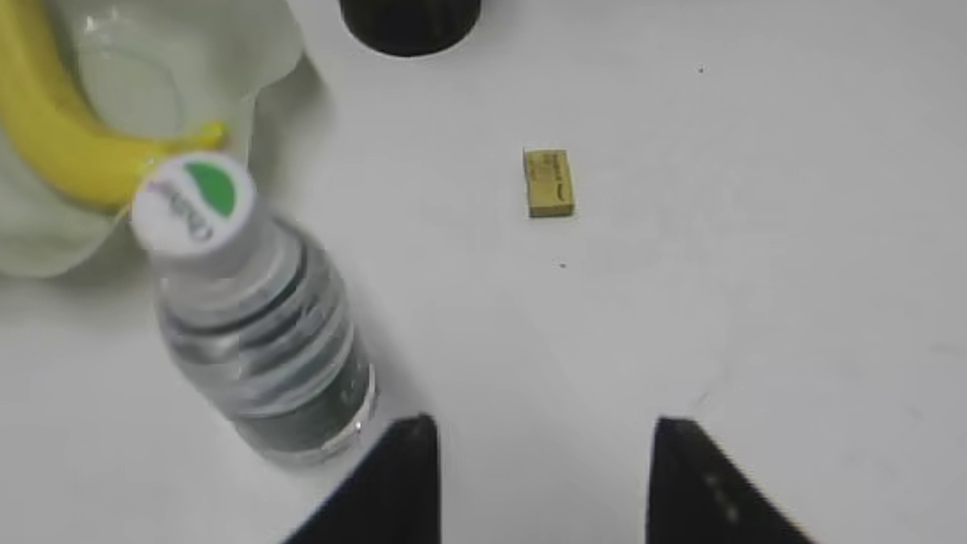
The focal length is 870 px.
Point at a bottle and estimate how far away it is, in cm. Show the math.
Position in the image: (252, 309)
Edges: (184, 372), (316, 244)
Size in pixels = sqrt((316 - 184)^2 + (372 - 244)^2) = 184 px
Real size ≈ 5.5 cm
Distance = focal length * real size / size in pixels = 870 * 5.5 / 184 = 26.0 cm
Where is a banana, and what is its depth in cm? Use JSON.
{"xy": [93, 163], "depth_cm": 38.8}
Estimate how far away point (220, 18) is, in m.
0.45
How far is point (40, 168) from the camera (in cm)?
40.0
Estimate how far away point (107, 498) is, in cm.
35.7
